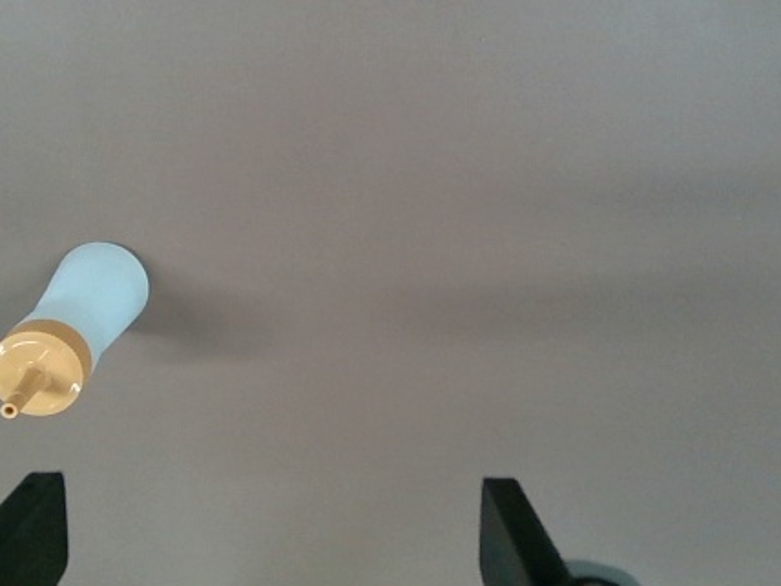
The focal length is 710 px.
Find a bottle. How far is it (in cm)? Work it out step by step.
Pixel: (42, 364)
Endpoints: (34, 309), (98, 358)
Size in pixels = √((98 − 34)² + (358 − 309)²) = 81 px
Actual size ≈ 4.9 cm
Depth = focal length × actual size ÷ size in pixels = 710 × 4.9 ÷ 81 = 43.0 cm
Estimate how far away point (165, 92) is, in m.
0.509
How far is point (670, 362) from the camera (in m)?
0.569
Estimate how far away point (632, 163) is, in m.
0.527
